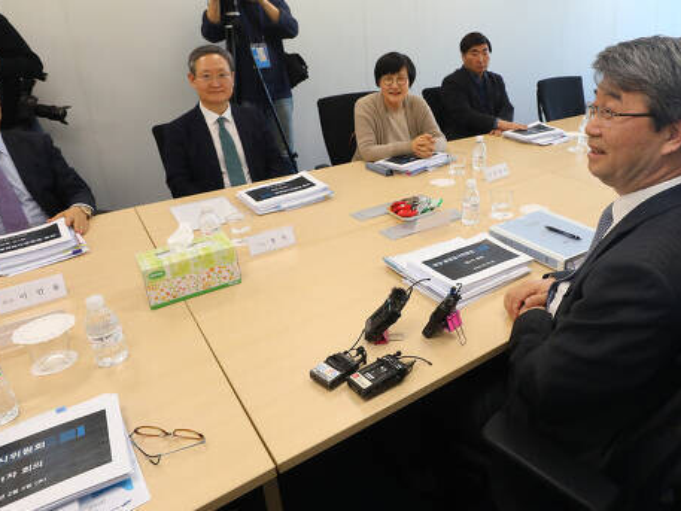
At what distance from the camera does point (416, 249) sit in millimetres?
1768

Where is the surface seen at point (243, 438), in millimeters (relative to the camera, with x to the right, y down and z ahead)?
(-191, 367, 1036)

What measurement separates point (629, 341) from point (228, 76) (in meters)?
2.39

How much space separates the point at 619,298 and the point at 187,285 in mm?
1197

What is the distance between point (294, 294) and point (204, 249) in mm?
309

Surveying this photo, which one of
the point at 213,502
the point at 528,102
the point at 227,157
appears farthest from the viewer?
the point at 528,102

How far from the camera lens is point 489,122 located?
3.52 meters

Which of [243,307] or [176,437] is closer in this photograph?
[176,437]

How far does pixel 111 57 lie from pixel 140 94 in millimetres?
302

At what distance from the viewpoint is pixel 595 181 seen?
2.32 metres

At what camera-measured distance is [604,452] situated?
3.39ft

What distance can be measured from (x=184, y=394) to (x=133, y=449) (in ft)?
0.57

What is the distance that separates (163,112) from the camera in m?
4.05

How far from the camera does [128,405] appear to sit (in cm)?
115

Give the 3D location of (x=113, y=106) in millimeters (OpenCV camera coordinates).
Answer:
(-1641, -1091, 3871)

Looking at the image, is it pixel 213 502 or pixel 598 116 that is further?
pixel 598 116

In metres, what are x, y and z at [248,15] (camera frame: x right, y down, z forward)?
(-0.63, -1.66, 3.57)

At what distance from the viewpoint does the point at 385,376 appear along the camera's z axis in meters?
1.13

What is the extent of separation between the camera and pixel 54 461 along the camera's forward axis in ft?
3.26

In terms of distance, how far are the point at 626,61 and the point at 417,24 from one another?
419 centimetres

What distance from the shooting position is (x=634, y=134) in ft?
3.51

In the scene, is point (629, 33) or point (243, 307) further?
point (629, 33)

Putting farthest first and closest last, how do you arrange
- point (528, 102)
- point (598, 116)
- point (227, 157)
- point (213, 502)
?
point (528, 102)
point (227, 157)
point (598, 116)
point (213, 502)
